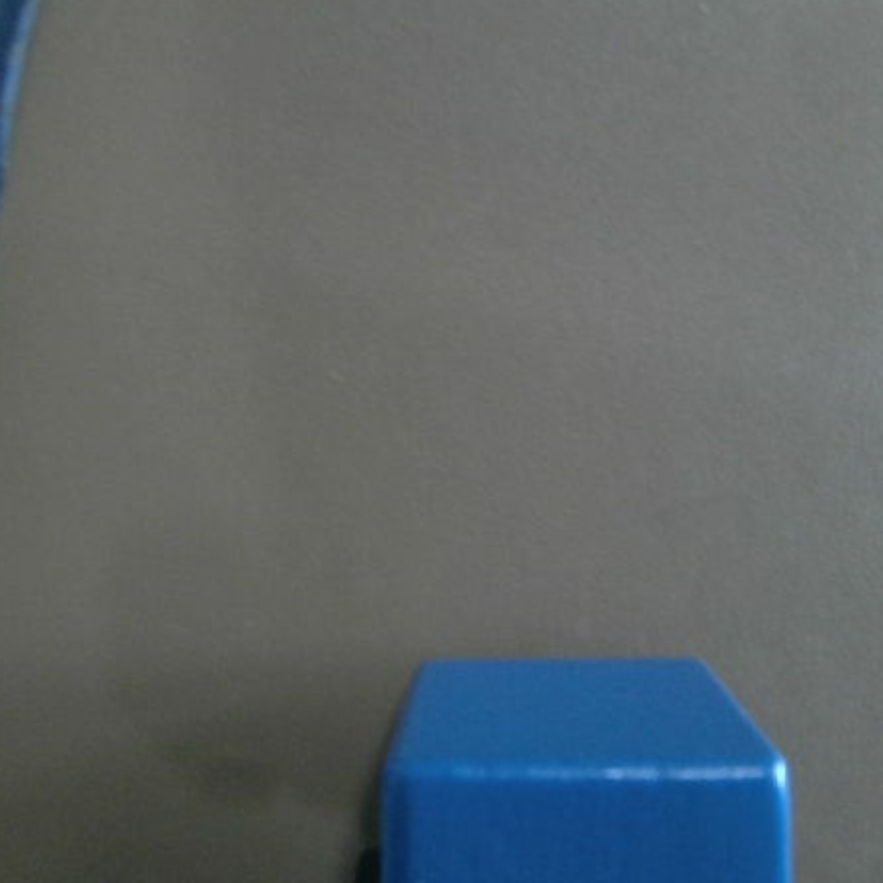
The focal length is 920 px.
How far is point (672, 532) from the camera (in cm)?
16.8
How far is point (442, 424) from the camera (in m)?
0.168
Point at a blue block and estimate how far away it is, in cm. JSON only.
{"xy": [534, 772], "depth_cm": 10.9}
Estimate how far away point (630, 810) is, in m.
0.108
